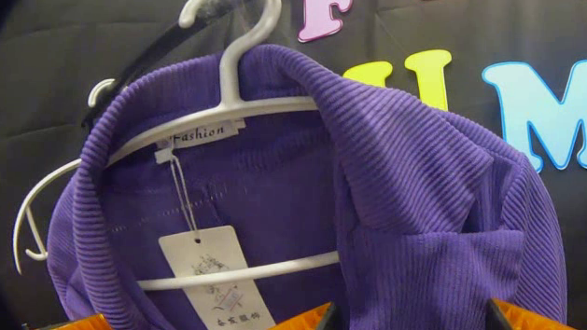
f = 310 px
| larger camera distance point x=432, y=180 or point x=494, y=4 | point x=494, y=4 |
| larger camera distance point x=551, y=102 or point x=181, y=78 | point x=551, y=102 |
| larger camera distance point x=443, y=154 or point x=541, y=135 | point x=541, y=135 |
| estimated depth of point x=167, y=103 | 15 centimeters |
| Euclidean point x=432, y=180–point x=551, y=102 | 62 centimeters |
| distance between point x=167, y=103 and point x=494, y=4 | 81 centimeters |
